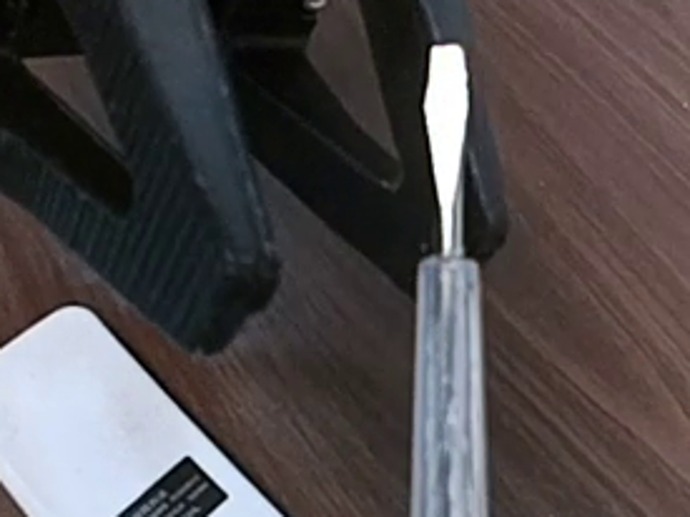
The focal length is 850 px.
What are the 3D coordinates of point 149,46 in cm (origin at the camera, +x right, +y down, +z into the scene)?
(-1.7, -1.9, 7.2)

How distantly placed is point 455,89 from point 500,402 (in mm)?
197

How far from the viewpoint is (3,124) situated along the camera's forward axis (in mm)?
95

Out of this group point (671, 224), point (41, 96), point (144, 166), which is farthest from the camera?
point (671, 224)

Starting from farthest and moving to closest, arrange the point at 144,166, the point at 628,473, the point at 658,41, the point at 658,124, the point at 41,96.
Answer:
1. the point at 658,41
2. the point at 658,124
3. the point at 628,473
4. the point at 41,96
5. the point at 144,166

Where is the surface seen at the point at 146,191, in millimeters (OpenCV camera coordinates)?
(-18, -6, 77)

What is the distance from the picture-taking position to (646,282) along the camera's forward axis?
12.26 inches

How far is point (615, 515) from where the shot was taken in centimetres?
25.3

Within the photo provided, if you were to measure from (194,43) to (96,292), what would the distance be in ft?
0.714

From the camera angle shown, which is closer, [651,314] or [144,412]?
[144,412]

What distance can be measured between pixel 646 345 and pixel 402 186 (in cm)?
22.2

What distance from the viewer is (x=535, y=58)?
1.246 ft

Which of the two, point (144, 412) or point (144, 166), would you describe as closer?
point (144, 166)

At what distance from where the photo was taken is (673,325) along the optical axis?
0.301 m

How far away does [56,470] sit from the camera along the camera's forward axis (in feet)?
0.727

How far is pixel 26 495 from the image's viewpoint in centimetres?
21.7

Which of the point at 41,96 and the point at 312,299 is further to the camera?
the point at 312,299

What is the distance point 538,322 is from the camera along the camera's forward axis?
293 millimetres

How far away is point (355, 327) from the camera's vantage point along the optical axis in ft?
0.925

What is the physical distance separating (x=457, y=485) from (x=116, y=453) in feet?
0.555

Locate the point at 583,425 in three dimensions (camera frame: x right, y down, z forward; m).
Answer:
(0.079, 0.055, 0.271)

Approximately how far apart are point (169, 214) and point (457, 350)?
3.0 cm

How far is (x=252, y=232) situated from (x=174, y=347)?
204mm
